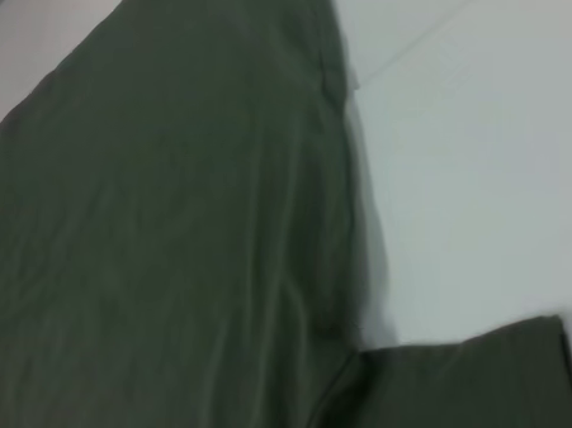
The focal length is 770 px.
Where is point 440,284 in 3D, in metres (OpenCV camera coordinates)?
(0.057, 0.026, 0.279)

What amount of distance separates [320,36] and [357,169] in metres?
0.102

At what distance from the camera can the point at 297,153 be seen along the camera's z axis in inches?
14.66

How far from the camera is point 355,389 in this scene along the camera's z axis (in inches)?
11.03

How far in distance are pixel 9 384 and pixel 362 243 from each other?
0.889 ft

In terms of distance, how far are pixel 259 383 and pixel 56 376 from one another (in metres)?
0.174

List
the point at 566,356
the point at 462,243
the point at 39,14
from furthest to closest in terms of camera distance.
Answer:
the point at 39,14, the point at 462,243, the point at 566,356

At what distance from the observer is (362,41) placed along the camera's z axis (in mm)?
384

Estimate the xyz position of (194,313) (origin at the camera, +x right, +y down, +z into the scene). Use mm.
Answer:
(-44, 48, 374)

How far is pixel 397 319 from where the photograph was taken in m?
0.285

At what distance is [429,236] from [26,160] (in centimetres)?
43.3

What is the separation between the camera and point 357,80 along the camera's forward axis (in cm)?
37.1

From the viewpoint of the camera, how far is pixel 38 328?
1.584 ft

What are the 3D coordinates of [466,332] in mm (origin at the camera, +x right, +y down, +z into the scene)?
(62, 41, 262)

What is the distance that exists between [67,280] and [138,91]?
14.1 centimetres

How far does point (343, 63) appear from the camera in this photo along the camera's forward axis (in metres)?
0.385

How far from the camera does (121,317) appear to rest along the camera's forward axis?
16.56 inches

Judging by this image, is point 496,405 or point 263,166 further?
point 263,166

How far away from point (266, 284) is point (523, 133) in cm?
12.8

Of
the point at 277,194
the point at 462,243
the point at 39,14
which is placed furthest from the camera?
the point at 39,14

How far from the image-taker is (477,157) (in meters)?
0.295

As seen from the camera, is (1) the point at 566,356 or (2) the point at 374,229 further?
(2) the point at 374,229
